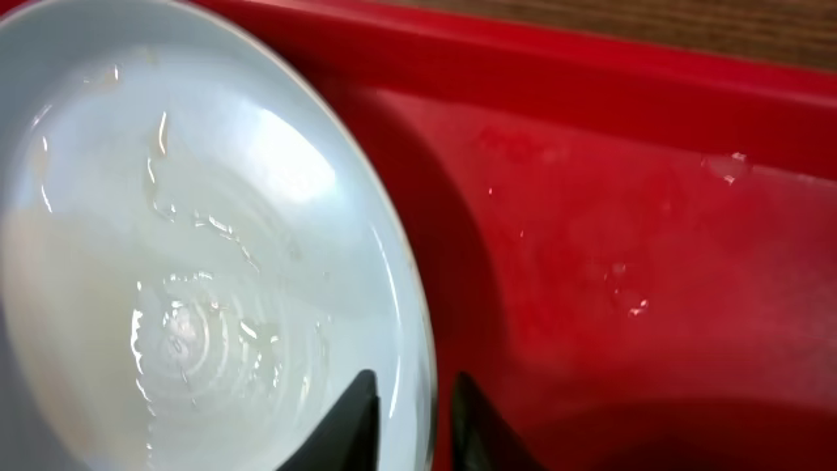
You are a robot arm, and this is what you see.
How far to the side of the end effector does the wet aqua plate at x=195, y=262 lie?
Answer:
Left by 6.7 cm
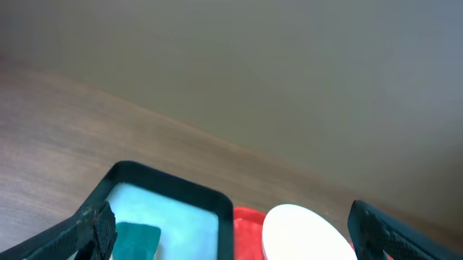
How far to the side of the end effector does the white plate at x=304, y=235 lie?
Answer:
Right by 13.0 cm
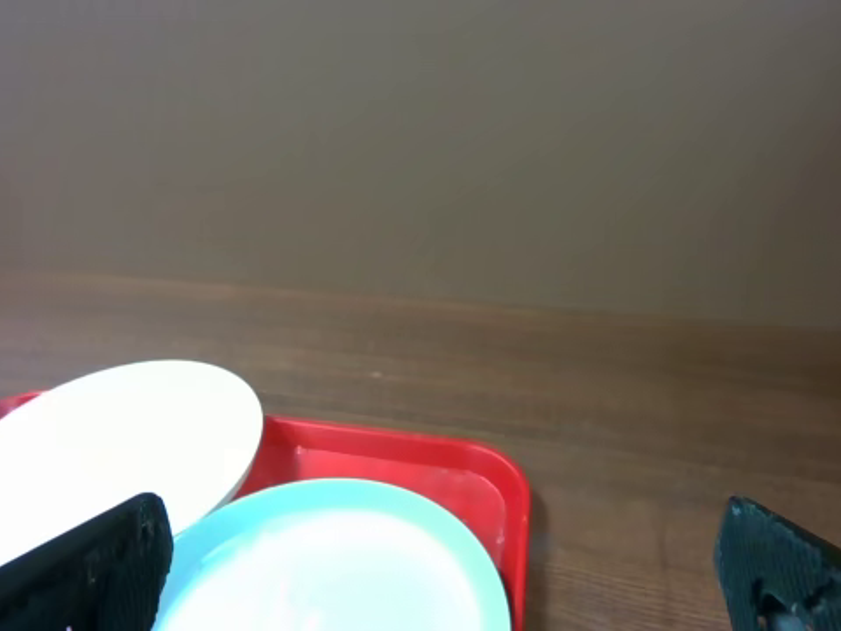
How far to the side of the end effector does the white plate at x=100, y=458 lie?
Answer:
Left by 23.6 cm
